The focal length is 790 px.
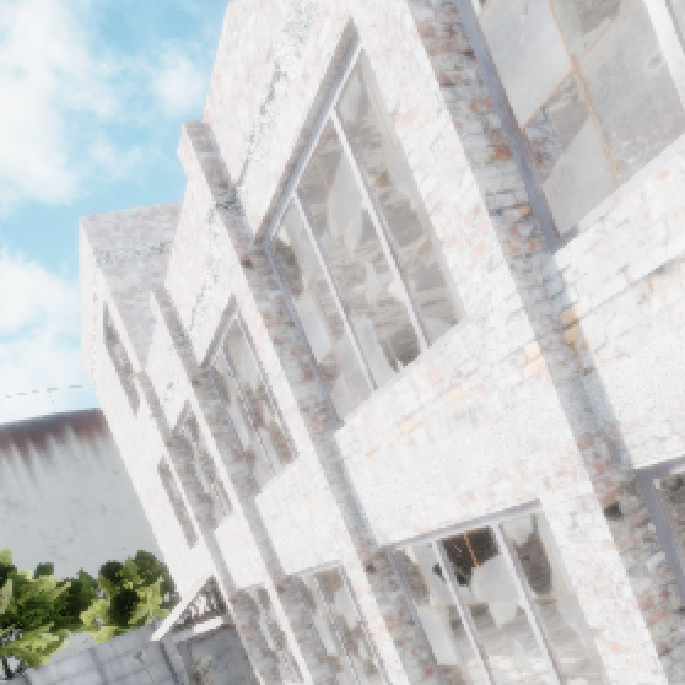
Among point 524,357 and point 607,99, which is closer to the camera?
point 524,357

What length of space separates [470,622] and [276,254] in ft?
14.7

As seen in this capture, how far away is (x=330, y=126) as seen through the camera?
280 inches

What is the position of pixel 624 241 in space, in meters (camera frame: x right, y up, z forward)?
(1.43, 0.50, 3.97)

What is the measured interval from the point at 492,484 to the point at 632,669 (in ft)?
5.97

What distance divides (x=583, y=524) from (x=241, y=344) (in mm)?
9990

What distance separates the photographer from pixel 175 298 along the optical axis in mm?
13177

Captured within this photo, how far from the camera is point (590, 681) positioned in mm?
9740

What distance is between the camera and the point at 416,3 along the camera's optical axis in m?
4.98

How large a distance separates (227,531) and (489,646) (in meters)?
5.59

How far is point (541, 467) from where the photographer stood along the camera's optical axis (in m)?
4.74

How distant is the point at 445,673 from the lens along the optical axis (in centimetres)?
815

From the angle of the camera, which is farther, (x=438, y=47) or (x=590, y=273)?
(x=438, y=47)

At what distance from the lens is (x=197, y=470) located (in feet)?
56.4

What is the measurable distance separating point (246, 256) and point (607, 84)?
4.37 metres

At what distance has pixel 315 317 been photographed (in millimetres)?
9141

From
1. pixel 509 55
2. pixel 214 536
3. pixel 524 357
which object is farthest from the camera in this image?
pixel 214 536

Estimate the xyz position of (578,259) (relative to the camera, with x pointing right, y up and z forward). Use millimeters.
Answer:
(1297, 445, 4324)

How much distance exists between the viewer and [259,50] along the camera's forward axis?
7604 mm

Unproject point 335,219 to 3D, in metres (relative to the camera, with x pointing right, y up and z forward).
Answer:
(0.00, 1.37, 10.16)

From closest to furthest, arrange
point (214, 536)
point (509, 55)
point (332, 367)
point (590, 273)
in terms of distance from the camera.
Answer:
point (590, 273) < point (509, 55) < point (332, 367) < point (214, 536)

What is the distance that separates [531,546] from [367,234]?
11.6 meters

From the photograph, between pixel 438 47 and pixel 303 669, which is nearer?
pixel 438 47
